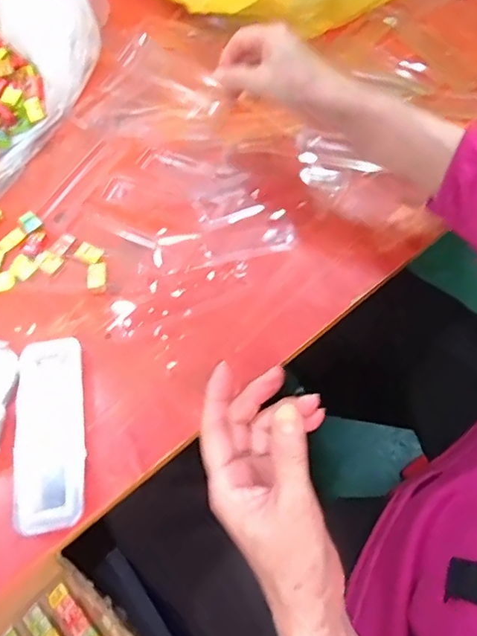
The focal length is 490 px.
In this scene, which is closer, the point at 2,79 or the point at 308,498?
the point at 308,498

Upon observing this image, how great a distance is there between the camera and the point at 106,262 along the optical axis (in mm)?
468

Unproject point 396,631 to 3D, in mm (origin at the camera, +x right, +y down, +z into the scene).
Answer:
(124, 243, 433)

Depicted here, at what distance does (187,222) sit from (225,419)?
21.6 centimetres

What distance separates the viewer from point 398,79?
0.56 m

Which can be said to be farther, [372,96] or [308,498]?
[372,96]

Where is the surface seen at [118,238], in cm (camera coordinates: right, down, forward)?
(-11.9, -8.0, 47.7)

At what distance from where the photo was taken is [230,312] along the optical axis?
1.469 feet

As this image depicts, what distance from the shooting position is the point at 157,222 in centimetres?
48.8

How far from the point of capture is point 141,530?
56.1cm

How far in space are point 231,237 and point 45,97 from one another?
28.6 cm

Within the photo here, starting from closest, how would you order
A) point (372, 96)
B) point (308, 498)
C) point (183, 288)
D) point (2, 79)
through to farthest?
point (308, 498) < point (372, 96) < point (183, 288) < point (2, 79)

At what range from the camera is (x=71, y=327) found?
1.454 feet

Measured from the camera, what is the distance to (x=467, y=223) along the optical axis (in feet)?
1.33

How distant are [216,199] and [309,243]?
0.11 m

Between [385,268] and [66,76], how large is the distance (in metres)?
0.43

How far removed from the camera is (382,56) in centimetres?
59.1

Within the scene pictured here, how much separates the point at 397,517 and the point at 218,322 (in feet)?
0.82

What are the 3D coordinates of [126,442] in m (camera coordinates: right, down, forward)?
(-0.090, 0.096, 0.404)

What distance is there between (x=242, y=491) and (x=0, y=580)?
0.657 feet

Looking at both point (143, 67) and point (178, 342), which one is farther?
point (143, 67)

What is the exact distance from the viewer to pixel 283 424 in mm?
328

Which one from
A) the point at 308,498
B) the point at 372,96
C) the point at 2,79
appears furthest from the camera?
the point at 2,79
